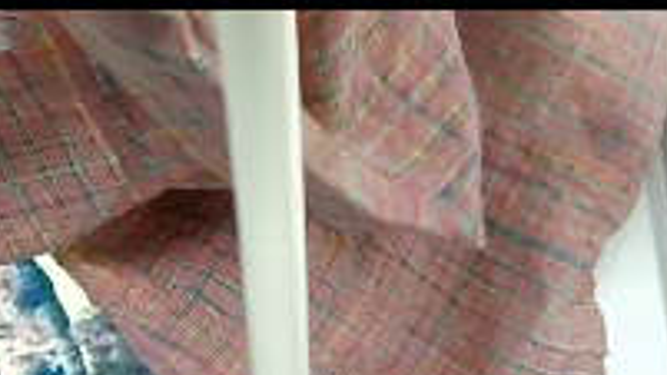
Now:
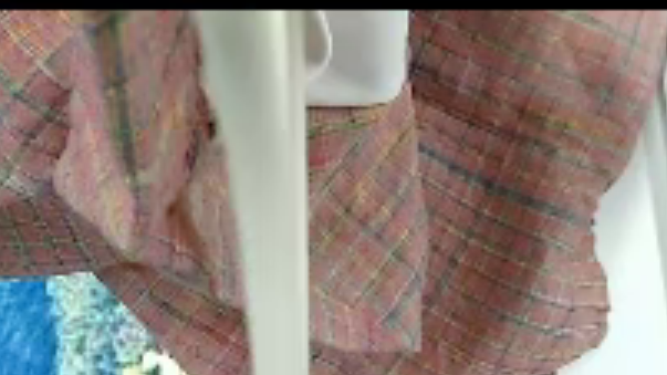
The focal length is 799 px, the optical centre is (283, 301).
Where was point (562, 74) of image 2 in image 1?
[569, 117]
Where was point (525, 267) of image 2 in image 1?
[528, 310]
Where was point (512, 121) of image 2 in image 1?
[518, 162]
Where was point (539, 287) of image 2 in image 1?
[541, 331]
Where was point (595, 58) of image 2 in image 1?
[603, 103]
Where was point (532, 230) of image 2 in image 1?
[535, 273]
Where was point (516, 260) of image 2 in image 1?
[518, 303]
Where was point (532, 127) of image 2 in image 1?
[538, 169]
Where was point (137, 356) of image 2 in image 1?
moved
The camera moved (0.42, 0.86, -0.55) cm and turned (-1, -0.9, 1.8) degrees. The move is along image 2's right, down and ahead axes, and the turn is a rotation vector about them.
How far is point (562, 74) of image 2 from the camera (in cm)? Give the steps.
In image 1: (569, 117)
Lens distortion: small
Without the rotation = (569, 117) rotated by (1, 0.9, -1.8) degrees = (578, 92)
Disparity in y = 92 - 74 = 18 px
Pixels from centre = 92 - 301 = -209 px
Depth = (focal length * move down - pixels from centre * move ahead) / disparity = (799 * 0.86 - (-209) * (-0.55)) / 18 = (687.14 - 114.95) / 18 = 572.19 / 18 = 31.8 cm
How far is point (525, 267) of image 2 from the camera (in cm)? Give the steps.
In image 1: (528, 310)
Lens distortion: small
Without the rotation = (528, 310) rotated by (1, 0.9, -1.8) degrees = (542, 288)
Disparity in y = 288 - 267 = 21 px
Pixels from centre = 288 - 301 = -13 px
Depth = (focal length * move down - pixels from centre * move ahead) / disparity = (799 * 0.86 - (-13) * (-0.55)) / 21 = (687.14 - 7.15) / 21 = 679.99 / 21 = 32.4 cm
